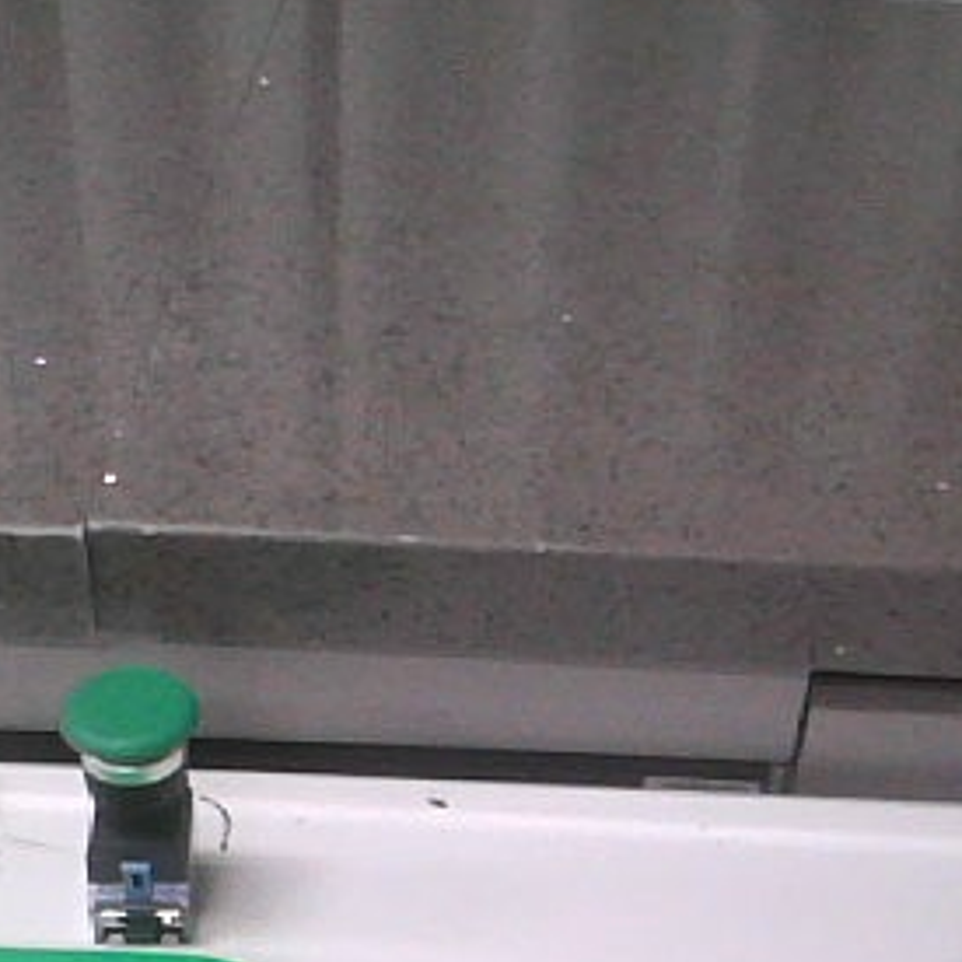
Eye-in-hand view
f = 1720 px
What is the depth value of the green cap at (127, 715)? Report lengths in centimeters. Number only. 47.9
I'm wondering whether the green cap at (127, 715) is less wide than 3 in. yes
